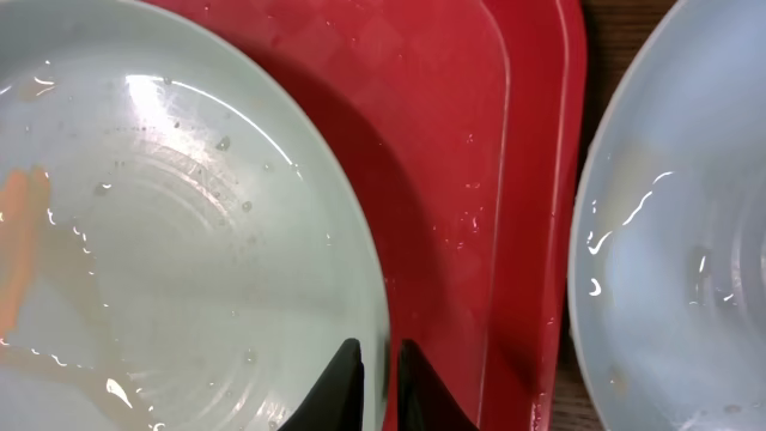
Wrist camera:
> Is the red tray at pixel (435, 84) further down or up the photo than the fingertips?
up
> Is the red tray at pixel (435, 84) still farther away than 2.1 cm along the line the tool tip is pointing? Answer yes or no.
yes
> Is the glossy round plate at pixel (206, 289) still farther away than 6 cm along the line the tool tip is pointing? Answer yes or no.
no
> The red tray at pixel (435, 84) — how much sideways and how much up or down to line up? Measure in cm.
right by 1.6 cm, up by 5.9 cm
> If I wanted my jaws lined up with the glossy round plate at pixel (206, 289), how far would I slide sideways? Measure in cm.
left by 5.4 cm
